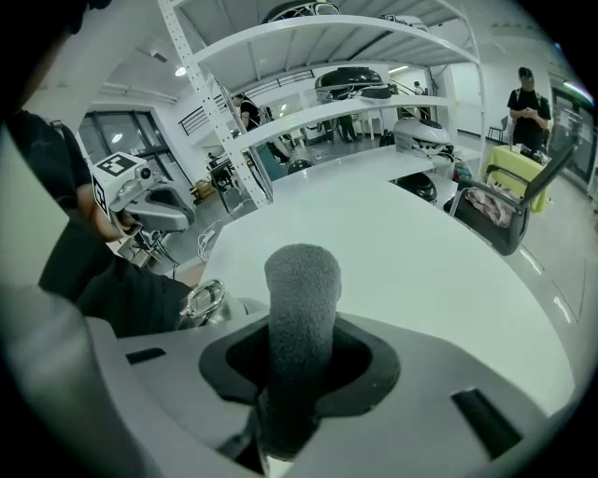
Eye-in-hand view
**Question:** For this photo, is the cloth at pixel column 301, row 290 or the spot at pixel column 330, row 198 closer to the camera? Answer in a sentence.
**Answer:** It looks like the cloth at pixel column 301, row 290 is nearer.

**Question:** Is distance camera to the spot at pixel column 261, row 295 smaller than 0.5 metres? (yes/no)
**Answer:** Yes

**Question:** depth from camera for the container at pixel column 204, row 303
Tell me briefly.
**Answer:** 0.078 metres.

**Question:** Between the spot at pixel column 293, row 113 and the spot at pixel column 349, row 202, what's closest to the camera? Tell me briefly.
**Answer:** The spot at pixel column 349, row 202, it seems.

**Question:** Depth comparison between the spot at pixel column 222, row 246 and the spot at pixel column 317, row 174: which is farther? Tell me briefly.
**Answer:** Farther: the spot at pixel column 317, row 174

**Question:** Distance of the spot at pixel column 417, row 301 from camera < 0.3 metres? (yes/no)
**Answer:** Yes

